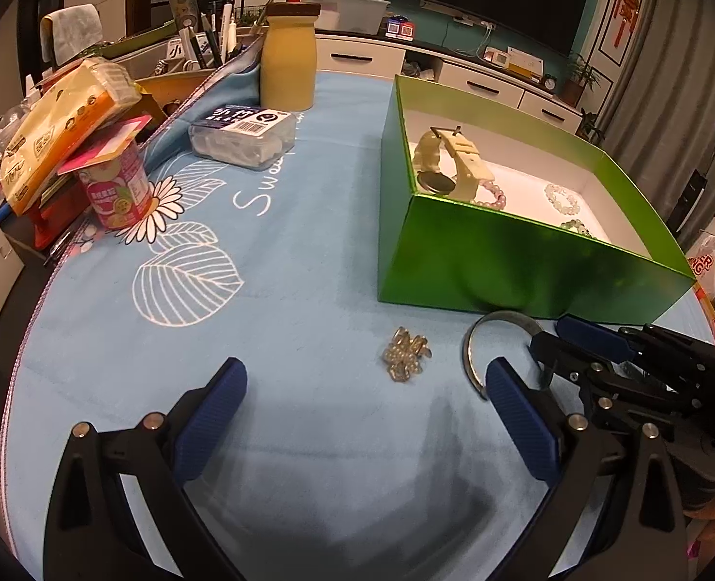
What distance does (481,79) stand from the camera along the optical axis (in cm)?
137.8

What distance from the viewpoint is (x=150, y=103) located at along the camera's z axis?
208 mm

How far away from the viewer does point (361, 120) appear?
0.303 m

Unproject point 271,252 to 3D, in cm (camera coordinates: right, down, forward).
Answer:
(-5.2, -2.3, 17.4)

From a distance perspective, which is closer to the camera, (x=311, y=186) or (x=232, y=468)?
(x=232, y=468)

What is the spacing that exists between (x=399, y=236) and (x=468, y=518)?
135 mm

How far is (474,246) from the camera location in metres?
0.123

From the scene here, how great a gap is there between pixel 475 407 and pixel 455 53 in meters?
2.025

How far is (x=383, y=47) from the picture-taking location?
49.12 inches

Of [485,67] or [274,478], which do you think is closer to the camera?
[274,478]

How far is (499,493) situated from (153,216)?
0.273 meters

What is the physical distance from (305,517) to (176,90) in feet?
1.326

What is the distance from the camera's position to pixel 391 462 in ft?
0.379

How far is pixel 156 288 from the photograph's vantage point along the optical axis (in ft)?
0.482

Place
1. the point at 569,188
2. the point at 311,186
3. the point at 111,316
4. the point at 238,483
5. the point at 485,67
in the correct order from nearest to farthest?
1. the point at 238,483
2. the point at 111,316
3. the point at 311,186
4. the point at 569,188
5. the point at 485,67

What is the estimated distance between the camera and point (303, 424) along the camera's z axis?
121 mm

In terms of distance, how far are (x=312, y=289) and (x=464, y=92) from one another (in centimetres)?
23.6

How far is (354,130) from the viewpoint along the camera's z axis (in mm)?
285

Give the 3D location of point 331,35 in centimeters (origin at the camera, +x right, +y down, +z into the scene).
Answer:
(-15.4, -138.5, 117.2)

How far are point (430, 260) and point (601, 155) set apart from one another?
32.1 centimetres

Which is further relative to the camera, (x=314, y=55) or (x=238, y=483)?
(x=314, y=55)

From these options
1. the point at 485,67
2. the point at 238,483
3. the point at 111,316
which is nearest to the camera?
the point at 238,483

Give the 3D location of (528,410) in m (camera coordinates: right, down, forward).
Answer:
(0.053, 0.038, 0.076)
